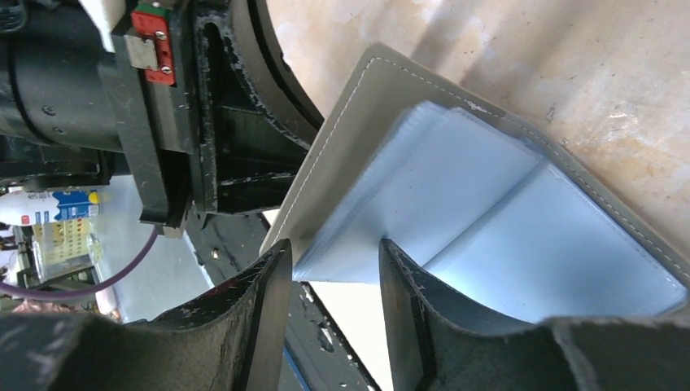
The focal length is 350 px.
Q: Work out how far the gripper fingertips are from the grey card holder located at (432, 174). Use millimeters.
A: 50 millimetres
